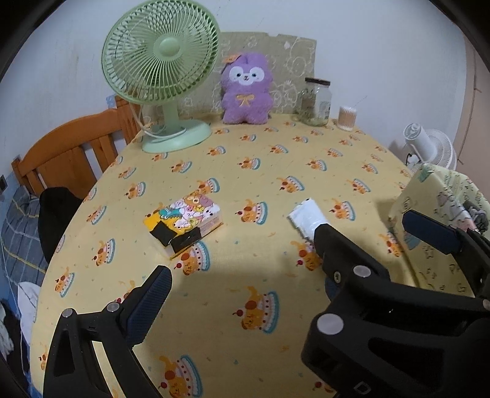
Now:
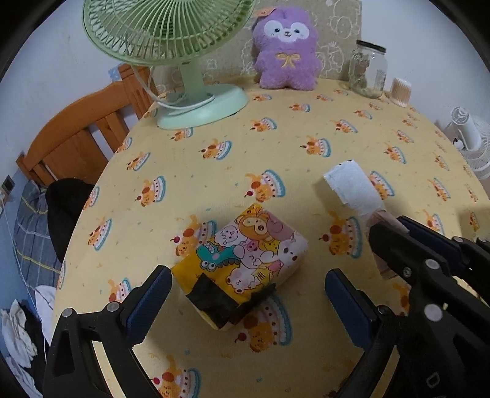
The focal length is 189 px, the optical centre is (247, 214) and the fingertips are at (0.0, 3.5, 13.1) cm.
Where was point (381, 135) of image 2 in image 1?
[311, 153]
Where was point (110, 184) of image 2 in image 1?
[104, 186]
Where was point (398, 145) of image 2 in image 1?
[324, 159]
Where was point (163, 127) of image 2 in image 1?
[146, 151]
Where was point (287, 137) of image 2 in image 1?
[230, 158]
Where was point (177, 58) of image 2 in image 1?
[160, 100]
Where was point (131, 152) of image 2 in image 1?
[122, 166]
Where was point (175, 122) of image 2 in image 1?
[155, 147]
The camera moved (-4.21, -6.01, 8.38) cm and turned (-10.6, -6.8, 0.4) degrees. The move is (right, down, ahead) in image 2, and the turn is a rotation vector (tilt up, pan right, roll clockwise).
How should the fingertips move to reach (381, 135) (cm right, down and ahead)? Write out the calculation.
Same point in image 1: (311, 153)
Lens distortion: too large to triangulate
Depth by eye: about 21.2 cm
Right of the camera: about 20.2 cm
Down from the camera: about -11.8 cm
From the fingertips = (right, down, depth) - fingertips = (20.2, -11.8, 21.2) - (0.0, 3.5, 13.1) = (20.2, -15.3, 8.1) cm
Between the fingers? no
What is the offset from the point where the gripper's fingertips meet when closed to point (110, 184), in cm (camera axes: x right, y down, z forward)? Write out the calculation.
Same point in image 1: (104, 186)
Lens distortion: noticeable, but triangulation still works here
With the camera's turn undone = (104, 186) rotated by (10.6, 6.8, -0.4) degrees = (131, 153)
Parallax in y = 153 - 184 = -31 px
Pixels from centre = 153 - 214 = -61 px
Depth = (focal length * move down - pixels from centre * move ahead) / parallax = (189 * (-6.01) - (-61) * 8.38) / (-31) = (-1135.89 - (-511.18)) / (-31) = -624.71 / (-31) = 20.2 cm
Right of the camera: about -18.3 cm
Down from the camera: about -4.0 cm
From the fingertips = (right, down, depth) - fingertips = (-18.3, -4.0, 20.2) - (0.0, 3.5, 13.1) = (-18.3, -7.5, 7.1) cm
Between the fingers? no
